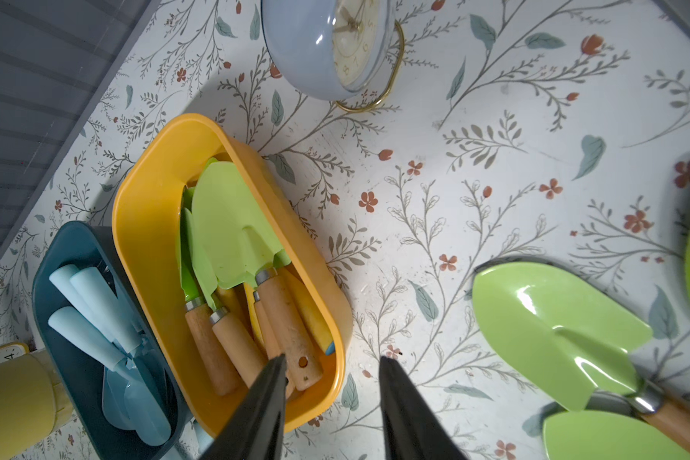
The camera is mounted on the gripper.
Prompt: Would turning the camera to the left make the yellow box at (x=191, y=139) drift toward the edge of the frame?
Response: no

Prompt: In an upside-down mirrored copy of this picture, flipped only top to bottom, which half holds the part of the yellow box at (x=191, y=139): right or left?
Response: left

